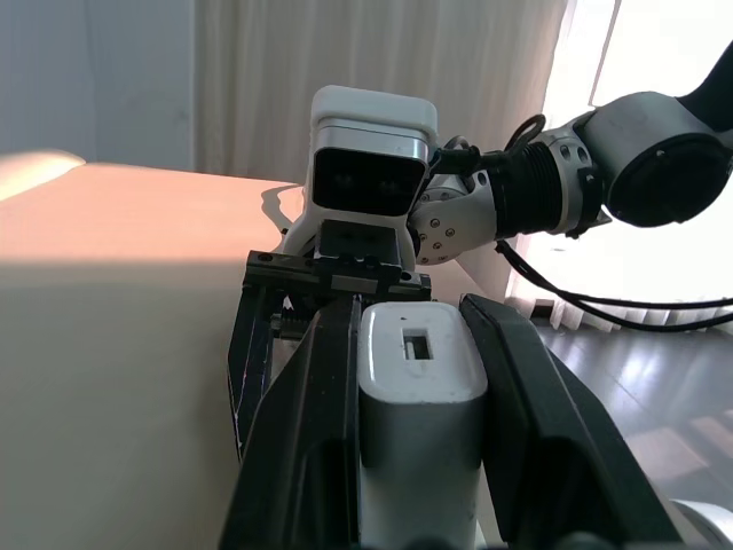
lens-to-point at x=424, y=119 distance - 164 mm
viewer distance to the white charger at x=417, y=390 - 72 mm
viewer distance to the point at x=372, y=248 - 185 mm
